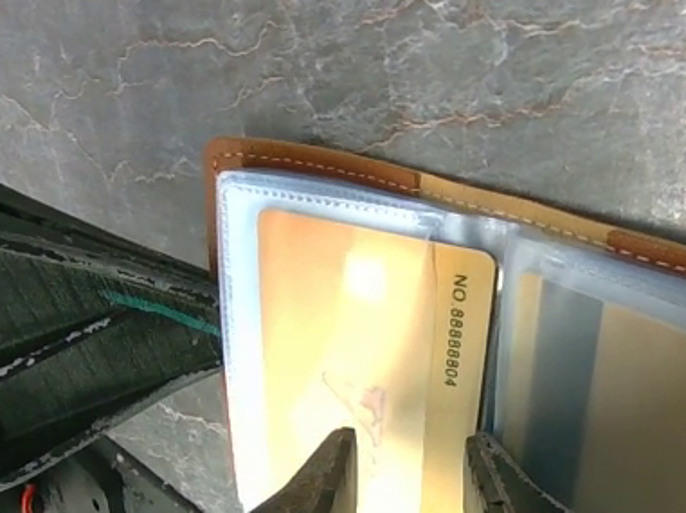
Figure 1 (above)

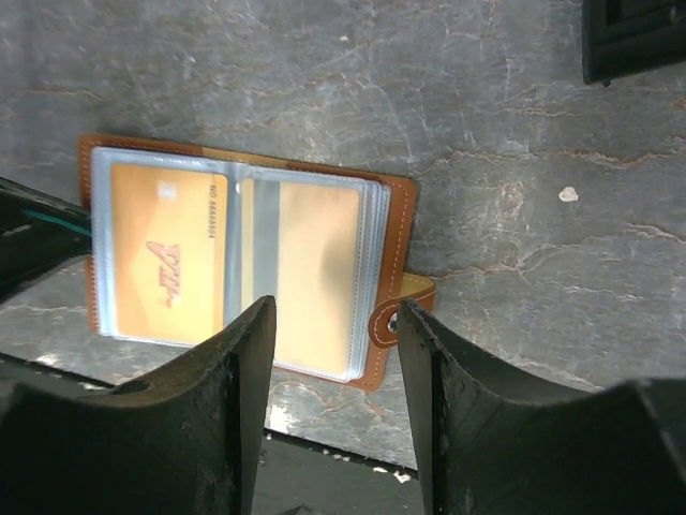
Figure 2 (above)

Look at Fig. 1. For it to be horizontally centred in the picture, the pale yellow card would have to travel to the left.
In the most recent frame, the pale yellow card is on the left.
